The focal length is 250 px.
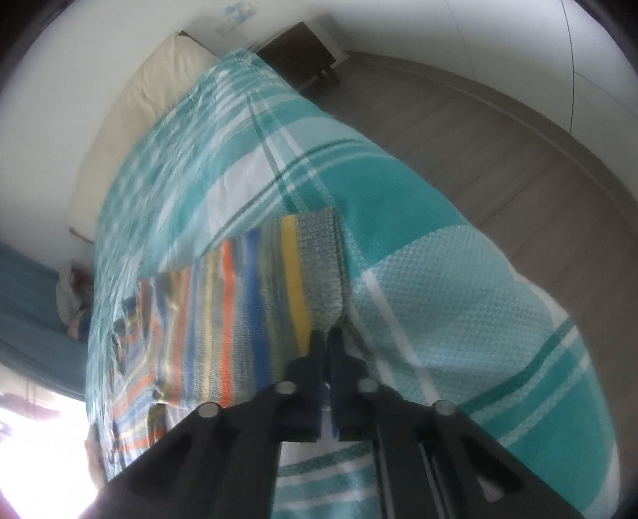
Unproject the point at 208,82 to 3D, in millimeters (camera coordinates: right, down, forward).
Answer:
(-528, -855, 872)

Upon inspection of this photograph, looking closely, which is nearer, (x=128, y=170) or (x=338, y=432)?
(x=338, y=432)

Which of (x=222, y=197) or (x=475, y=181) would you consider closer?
(x=222, y=197)

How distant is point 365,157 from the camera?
0.140m

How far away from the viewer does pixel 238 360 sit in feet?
0.429

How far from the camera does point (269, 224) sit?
0.149 meters

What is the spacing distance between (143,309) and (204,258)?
0.158m

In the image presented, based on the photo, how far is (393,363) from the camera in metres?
0.089

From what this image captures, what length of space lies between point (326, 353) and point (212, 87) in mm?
1197

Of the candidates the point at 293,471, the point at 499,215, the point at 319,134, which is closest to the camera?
the point at 293,471

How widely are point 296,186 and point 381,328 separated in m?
0.099

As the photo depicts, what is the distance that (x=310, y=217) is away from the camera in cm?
13.1

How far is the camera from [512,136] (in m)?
0.545

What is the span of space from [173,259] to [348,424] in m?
0.260

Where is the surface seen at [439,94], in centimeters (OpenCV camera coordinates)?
(49.5, -69.6, 76.7)

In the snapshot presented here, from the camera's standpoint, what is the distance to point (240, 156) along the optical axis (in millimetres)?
219

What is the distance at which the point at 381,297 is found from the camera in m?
0.097
